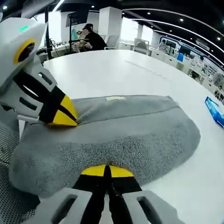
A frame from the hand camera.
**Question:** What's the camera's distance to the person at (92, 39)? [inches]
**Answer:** 63.9 inches

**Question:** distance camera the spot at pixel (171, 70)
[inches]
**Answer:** 24.3 inches

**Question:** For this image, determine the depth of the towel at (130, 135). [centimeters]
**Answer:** 14.4 centimeters

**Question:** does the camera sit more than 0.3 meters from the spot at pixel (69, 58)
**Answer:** yep

